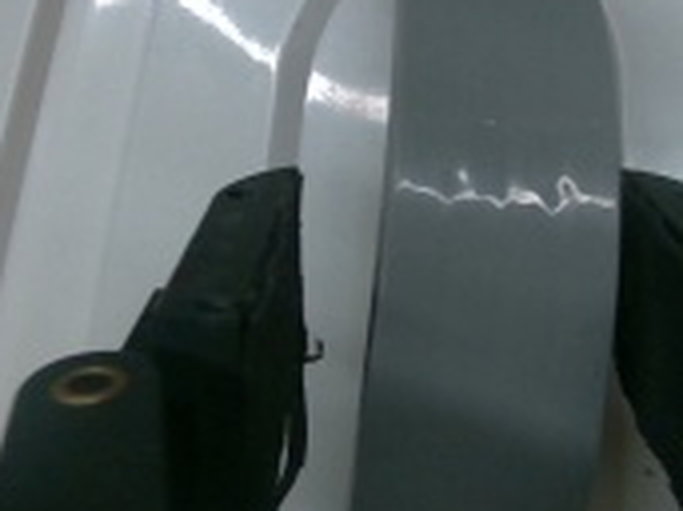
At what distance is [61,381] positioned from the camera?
0.07m

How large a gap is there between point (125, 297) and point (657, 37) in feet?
0.32

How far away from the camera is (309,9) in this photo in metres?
0.15

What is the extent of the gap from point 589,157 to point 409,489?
32 mm

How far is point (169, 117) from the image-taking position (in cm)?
15.0

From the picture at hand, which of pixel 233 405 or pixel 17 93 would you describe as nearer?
pixel 233 405

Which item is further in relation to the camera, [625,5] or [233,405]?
[625,5]

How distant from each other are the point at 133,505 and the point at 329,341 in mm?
77

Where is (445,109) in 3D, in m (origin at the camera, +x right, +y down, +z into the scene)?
(0.009, -0.013, 0.076)

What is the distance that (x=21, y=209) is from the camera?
151 mm

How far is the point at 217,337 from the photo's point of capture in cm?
7.6

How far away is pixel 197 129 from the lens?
149mm

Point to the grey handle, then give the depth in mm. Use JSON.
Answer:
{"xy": [493, 101], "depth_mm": 76}

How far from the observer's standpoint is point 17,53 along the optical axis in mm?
155

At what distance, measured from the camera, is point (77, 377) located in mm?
74

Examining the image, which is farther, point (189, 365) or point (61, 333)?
point (61, 333)

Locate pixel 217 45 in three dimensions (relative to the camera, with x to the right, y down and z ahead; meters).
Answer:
(-0.022, -0.037, 0.152)

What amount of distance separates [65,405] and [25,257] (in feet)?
0.28
